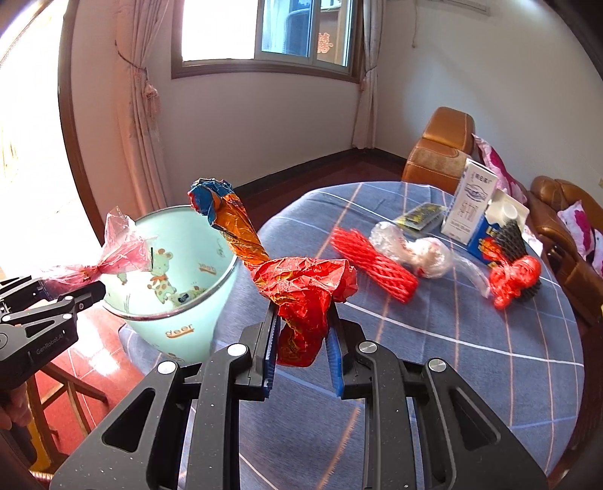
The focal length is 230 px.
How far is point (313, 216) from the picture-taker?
1.046 feet

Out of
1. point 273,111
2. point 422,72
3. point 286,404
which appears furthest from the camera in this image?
point 422,72

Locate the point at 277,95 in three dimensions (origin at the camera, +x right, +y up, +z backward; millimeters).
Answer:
(-141, 1002, -1301)

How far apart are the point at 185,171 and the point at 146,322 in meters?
1.131

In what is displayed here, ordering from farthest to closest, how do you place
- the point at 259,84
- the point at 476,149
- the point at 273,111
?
1. the point at 273,111
2. the point at 259,84
3. the point at 476,149

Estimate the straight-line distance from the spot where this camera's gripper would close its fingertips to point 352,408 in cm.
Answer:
9.1

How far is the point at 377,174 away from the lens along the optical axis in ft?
6.898

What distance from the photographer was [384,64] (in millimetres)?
1785

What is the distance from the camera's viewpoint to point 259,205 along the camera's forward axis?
4.960 ft

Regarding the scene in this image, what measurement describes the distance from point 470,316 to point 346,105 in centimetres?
225.5

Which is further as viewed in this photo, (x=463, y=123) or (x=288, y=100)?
(x=288, y=100)

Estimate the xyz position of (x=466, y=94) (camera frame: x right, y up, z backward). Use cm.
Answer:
(167.8, 151.7, -147.4)

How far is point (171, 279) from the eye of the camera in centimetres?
40.8

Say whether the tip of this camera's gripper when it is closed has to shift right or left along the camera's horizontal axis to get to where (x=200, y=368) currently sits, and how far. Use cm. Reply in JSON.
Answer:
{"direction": "left", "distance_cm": 3.5}

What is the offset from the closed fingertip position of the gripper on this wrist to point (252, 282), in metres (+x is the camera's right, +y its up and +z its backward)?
(-0.046, 0.001, -0.095)

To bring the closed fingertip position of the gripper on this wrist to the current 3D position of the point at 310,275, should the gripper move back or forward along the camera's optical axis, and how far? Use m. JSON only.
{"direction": "back", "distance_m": 0.029}

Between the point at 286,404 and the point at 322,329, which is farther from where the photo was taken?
the point at 286,404

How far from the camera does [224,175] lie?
1.332m

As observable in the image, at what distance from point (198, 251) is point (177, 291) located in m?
0.111

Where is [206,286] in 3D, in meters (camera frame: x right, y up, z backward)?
(-0.189, -0.081, -0.448)

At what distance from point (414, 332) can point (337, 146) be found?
224.1 cm

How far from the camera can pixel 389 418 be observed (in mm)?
44

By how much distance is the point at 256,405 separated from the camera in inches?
5.31

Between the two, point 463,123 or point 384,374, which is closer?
point 384,374

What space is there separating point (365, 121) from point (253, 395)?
2.544 metres

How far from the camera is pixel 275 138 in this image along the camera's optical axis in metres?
1.506

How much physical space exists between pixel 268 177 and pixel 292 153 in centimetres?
28.8
